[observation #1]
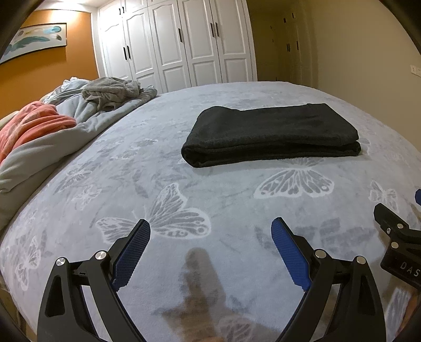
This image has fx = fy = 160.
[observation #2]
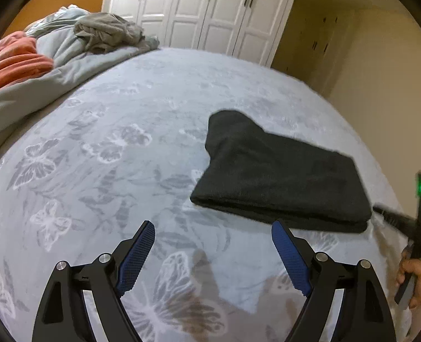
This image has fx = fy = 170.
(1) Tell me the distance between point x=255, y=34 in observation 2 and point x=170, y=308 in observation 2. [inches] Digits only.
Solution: 85.8
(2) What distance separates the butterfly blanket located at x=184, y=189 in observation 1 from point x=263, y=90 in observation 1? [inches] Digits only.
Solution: 32.6
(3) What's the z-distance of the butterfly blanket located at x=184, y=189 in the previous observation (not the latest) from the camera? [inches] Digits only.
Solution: 8.0
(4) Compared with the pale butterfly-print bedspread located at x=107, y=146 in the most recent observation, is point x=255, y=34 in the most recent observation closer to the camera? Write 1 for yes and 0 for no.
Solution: 0
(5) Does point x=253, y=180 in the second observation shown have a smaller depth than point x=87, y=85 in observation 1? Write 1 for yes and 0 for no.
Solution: 1
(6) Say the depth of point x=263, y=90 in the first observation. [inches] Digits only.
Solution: 30.8
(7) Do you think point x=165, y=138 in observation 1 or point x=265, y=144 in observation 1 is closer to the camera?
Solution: point x=265, y=144 in observation 1
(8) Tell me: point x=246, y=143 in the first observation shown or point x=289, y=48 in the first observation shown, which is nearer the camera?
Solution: point x=246, y=143 in the first observation shown
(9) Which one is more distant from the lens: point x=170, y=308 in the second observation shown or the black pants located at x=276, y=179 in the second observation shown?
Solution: black pants located at x=276, y=179 in the second observation shown
